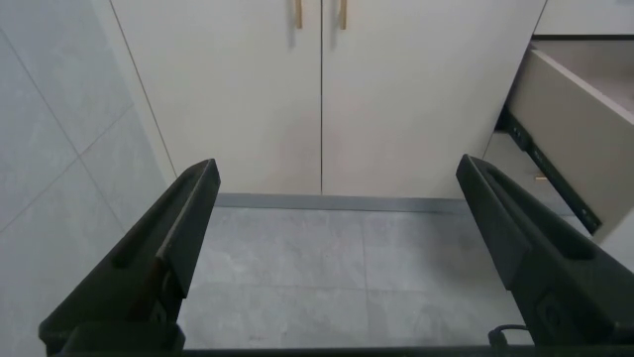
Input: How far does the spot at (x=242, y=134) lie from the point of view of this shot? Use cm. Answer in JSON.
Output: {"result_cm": 77.5}
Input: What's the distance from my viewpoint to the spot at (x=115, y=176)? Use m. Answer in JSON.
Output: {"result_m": 0.669}
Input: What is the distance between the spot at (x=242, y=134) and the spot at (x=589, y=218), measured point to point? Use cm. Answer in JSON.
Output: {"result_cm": 68.5}
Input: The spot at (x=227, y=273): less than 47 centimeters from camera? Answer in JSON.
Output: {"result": false}
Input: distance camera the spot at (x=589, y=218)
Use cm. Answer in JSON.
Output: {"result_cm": 48.4}
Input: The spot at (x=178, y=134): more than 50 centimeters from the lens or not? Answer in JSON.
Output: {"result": true}
